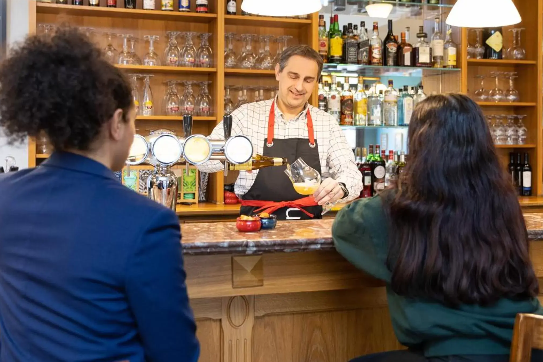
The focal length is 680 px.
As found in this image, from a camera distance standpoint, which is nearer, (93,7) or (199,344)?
(199,344)

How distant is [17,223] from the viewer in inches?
46.8

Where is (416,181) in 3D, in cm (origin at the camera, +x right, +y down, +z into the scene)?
(33, 0, 157)

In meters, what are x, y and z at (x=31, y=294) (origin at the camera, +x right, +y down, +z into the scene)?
(-0.41, 0.19, 1.16)

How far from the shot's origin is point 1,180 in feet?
4.30

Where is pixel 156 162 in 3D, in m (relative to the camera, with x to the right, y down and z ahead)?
(-0.36, -0.06, 2.12)

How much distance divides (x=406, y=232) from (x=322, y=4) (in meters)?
3.22

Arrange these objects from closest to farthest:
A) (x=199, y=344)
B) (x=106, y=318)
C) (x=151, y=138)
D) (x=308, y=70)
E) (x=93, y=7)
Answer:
(x=106, y=318)
(x=199, y=344)
(x=151, y=138)
(x=308, y=70)
(x=93, y=7)

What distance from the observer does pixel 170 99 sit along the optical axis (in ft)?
14.1

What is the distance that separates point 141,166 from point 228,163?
1.36 m

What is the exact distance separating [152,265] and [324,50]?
11.5 feet

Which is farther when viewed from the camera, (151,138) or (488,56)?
(488,56)

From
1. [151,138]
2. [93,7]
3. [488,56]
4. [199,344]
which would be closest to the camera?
[199,344]

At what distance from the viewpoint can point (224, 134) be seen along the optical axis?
2.38 meters

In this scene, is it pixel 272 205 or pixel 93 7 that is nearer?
pixel 272 205

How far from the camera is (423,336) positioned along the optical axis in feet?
5.15

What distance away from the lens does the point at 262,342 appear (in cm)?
202

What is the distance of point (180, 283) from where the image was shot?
1.18 meters

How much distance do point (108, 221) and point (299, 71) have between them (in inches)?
90.6

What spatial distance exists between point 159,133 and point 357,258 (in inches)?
31.6

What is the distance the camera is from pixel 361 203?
5.52 ft

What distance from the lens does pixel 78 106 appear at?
122cm

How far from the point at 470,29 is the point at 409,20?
0.48m
